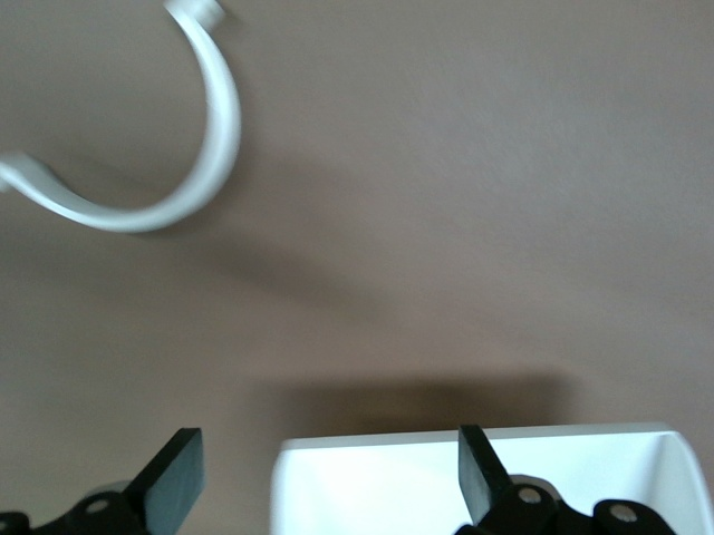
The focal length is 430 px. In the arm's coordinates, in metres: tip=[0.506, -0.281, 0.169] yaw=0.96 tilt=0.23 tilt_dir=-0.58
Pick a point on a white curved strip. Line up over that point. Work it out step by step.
White curved strip: pixel (23, 173)
Spot straight below the gripper: (344, 281)
Error right in the image ≈ -0.216 m
Error up in the image ≈ 0.088 m
Image right, in the arm's axes = (cos(yaw), sin(yaw)) = (cos(0.96), sin(0.96)) = (0.574, 0.819)
Image up, in the arm's axes = (-sin(yaw), cos(yaw)) = (-0.819, 0.574)
Move = error right * image right + error up * image up = -0.216 * (0.574, 0.819) + 0.088 * (-0.819, 0.574) = (-0.196, -0.126) m
New position = tip + move = (0.506, -0.281) + (-0.196, -0.126) = (0.310, -0.407) m
Distance to move = sqrt((-0.196)^2 + (-0.126)^2) = 0.233 m
Lined up before moving (within 0.02 m)? 0.233 >= 0.02, so no
